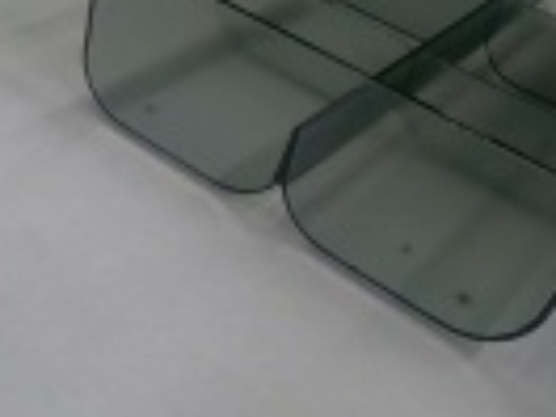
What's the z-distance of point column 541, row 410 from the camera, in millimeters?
188
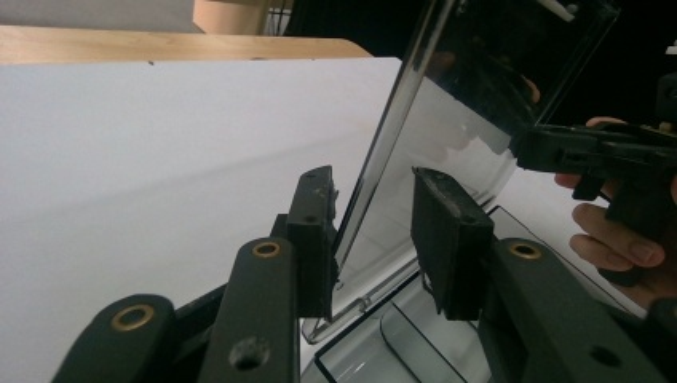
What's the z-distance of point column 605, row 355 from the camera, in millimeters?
46
